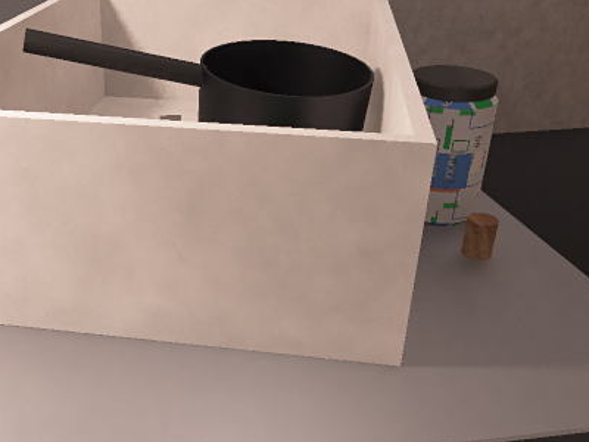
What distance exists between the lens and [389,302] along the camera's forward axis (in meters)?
0.520

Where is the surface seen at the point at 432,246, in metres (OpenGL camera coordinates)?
(0.128, -0.024, -0.716)

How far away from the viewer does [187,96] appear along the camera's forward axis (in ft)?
3.508

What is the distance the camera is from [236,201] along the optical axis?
19.34 inches

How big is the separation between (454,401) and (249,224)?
0.600 feet

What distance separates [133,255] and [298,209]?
0.123 meters

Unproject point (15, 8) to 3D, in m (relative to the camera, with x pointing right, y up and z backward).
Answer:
(-0.654, 0.502, -1.666)

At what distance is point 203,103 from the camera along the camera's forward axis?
70.8 centimetres

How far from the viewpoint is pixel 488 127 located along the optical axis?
72.1 cm

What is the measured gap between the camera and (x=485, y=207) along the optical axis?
0.805 metres

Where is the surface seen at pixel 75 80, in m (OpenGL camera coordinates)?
(-0.285, 0.184, -0.934)

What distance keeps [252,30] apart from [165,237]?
1.928 ft

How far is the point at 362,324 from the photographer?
529 mm

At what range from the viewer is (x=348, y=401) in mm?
504

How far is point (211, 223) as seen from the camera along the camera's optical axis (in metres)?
0.499

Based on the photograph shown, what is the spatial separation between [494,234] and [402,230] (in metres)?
0.224
